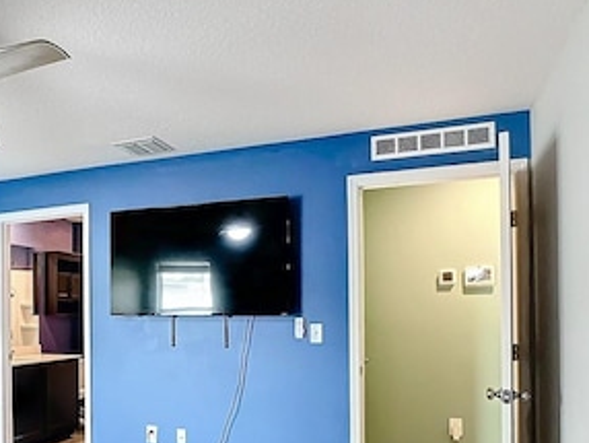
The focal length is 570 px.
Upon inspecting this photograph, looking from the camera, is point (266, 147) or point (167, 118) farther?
point (266, 147)

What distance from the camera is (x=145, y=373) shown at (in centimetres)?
384

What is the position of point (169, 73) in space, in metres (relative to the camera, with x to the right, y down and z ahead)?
(-0.59, -0.66, 2.62)

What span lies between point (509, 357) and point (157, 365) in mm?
2288

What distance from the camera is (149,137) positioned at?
3.52 m

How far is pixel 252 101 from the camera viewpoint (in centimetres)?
307

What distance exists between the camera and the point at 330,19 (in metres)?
2.29

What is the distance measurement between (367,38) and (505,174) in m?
0.84

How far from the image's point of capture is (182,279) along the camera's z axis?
372cm

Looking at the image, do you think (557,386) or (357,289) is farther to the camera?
(357,289)

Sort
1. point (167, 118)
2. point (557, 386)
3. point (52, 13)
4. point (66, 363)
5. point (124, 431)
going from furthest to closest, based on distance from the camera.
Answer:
point (66, 363) → point (124, 431) → point (167, 118) → point (557, 386) → point (52, 13)

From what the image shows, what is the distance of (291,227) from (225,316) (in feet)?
2.34

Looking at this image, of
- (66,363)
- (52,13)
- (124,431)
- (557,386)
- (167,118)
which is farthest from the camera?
(66,363)

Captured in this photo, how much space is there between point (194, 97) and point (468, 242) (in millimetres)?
2438

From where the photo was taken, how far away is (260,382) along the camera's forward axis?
11.9ft

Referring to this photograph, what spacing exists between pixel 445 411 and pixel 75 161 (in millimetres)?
3268

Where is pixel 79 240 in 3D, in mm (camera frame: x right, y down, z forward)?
(-2635, 216, 6553)

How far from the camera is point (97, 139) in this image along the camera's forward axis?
346 centimetres

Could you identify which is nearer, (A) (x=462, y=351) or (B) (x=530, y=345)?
(B) (x=530, y=345)

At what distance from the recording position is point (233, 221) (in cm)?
370

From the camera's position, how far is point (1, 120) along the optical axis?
9.77ft

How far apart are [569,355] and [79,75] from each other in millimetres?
2377

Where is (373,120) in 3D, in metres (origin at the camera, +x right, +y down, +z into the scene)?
(0.40, -0.54, 3.51)
